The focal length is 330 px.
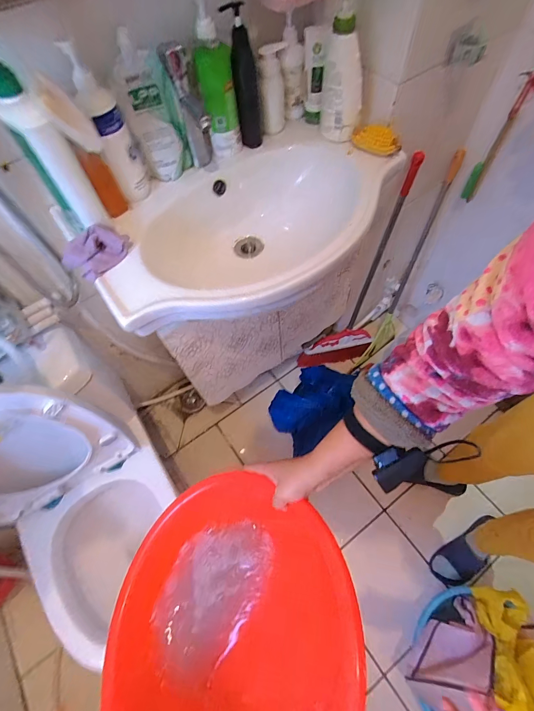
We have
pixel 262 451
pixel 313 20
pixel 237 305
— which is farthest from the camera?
pixel 262 451

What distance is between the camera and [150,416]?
4.609 feet

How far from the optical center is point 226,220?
0.755 meters

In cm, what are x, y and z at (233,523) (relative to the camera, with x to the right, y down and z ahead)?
(-6.9, 34.1, 67.7)

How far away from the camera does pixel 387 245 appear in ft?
3.669

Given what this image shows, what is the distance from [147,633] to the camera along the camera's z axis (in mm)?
587

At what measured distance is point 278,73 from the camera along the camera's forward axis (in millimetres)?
666

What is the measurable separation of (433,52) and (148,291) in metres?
0.672

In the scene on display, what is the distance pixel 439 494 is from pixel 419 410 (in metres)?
0.999

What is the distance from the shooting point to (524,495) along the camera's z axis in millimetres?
1113

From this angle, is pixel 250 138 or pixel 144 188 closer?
pixel 144 188

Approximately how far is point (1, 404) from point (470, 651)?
120.0 centimetres

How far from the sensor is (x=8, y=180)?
0.578 meters

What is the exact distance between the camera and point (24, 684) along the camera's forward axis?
0.988 meters

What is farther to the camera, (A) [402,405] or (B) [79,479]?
(B) [79,479]

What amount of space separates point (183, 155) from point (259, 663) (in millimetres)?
949

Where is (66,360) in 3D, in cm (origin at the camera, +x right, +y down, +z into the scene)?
(-48.8, 1.2, 81.3)

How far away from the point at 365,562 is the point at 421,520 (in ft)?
0.814

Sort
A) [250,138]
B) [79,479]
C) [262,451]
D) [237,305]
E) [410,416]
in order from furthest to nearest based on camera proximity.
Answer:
1. [262,451]
2. [79,479]
3. [250,138]
4. [237,305]
5. [410,416]

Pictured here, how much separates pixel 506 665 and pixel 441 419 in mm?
821

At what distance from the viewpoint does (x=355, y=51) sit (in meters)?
0.574

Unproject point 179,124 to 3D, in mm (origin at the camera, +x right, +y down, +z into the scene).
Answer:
(-163, -432, 623)
